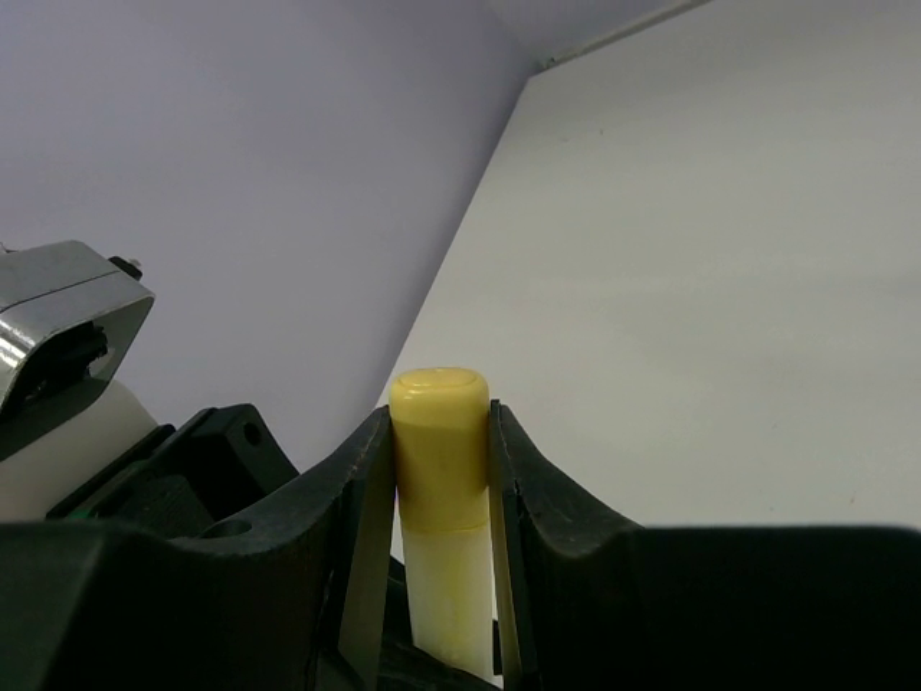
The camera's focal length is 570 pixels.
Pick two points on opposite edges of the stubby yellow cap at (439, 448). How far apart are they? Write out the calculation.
Actual span ≈ 4.3 cm
Endpoints: (439, 369), (439, 531)
Span in pixels = 531 - 369 = 162 px
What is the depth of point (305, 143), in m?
0.604
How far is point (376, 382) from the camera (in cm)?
68.2
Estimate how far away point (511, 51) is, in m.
0.744
